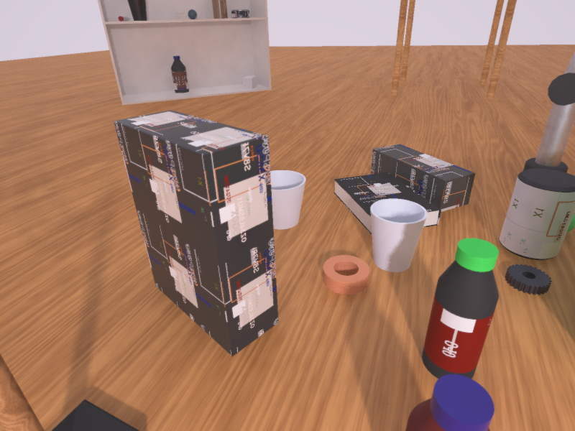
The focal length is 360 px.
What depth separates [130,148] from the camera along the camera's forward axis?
0.37 m

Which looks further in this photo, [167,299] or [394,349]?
[167,299]

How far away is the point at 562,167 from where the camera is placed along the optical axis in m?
0.71

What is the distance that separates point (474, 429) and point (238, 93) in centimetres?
173.2

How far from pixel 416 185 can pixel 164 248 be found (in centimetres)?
46.8

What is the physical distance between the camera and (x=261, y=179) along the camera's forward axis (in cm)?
32.1

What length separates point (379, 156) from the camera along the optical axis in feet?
2.45

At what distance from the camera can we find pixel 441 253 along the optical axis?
524mm

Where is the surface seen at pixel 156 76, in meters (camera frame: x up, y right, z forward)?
(0.680, -0.641, 1.772)

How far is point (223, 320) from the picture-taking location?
354 millimetres

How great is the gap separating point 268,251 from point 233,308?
0.06m

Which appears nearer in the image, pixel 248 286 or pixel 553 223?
pixel 248 286

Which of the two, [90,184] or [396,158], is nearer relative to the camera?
[396,158]

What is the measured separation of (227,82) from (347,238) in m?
1.60

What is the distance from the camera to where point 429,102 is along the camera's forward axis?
144.2cm

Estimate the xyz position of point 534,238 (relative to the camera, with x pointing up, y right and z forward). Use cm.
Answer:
(-3.0, 33.2, 48.7)

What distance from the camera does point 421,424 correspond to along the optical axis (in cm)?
20.9
